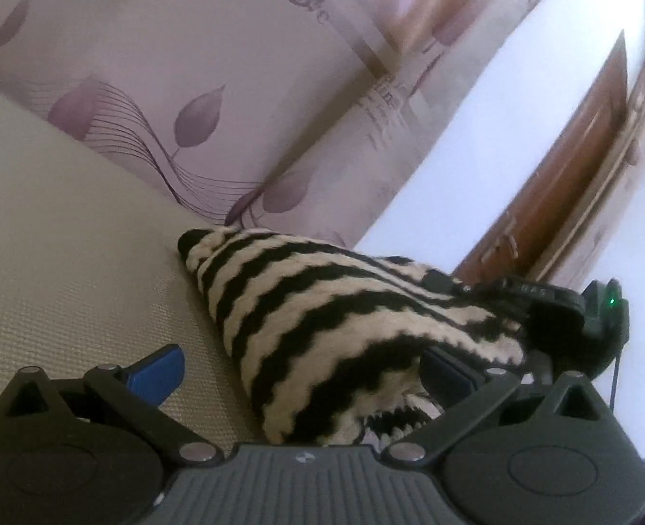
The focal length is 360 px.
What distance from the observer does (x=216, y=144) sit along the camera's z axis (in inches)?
17.55

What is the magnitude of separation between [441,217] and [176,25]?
0.674 meters

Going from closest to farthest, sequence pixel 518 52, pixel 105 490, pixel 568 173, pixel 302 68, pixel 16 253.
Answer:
1. pixel 105 490
2. pixel 16 253
3. pixel 302 68
4. pixel 518 52
5. pixel 568 173

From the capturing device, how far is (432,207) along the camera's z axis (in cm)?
75.5

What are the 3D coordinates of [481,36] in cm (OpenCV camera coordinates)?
(29.4, -40.9, 49.4)

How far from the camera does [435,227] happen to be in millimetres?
800

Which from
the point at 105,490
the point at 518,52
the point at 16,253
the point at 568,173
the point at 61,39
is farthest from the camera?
the point at 568,173

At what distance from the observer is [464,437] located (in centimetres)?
6.5

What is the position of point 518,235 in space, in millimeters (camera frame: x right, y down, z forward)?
(627, -85, 994)

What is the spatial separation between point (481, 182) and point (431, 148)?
243 mm

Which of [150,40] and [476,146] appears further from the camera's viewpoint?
[476,146]

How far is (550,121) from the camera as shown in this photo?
74.6 centimetres

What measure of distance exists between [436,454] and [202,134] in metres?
0.460

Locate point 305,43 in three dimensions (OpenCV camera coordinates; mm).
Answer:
(-21, -305, 420)

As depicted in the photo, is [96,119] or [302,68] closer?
[96,119]

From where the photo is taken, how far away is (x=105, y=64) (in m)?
0.299

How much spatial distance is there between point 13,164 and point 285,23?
374mm

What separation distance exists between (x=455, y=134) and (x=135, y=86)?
595 mm

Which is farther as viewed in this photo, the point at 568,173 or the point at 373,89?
the point at 568,173

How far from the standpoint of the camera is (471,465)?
0.172 feet

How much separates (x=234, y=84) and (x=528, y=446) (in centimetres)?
47.2

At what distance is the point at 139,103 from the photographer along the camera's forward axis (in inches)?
13.93

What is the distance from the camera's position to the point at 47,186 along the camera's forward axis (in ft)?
0.632
